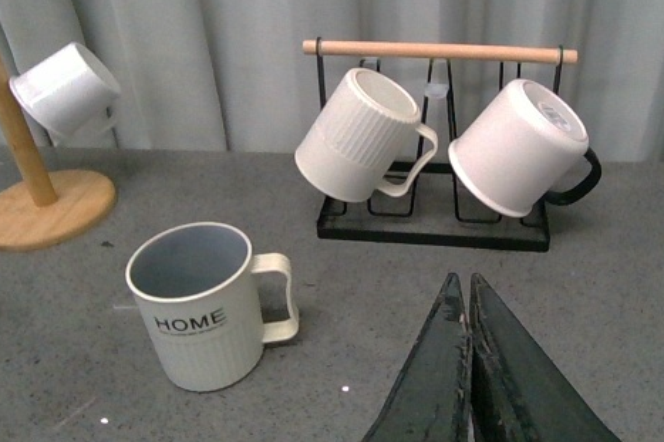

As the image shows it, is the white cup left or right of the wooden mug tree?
right
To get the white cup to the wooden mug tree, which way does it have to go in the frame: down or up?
down
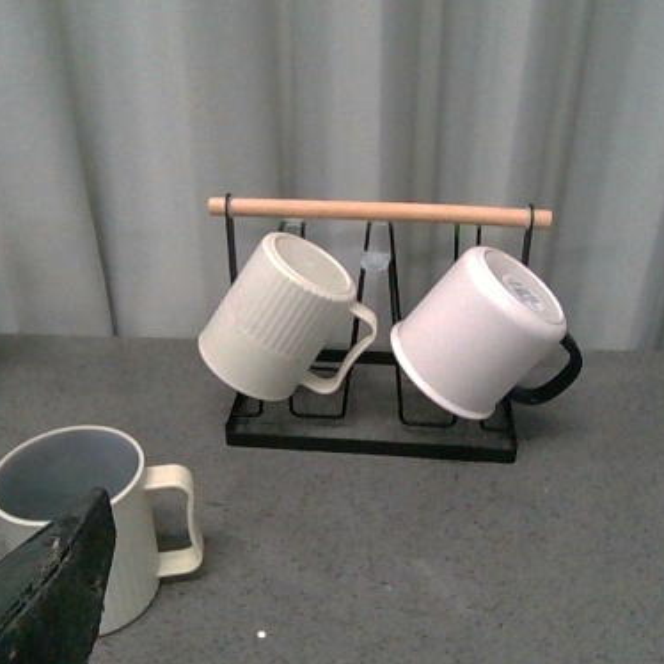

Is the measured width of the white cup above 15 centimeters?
No
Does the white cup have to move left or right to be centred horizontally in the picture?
left
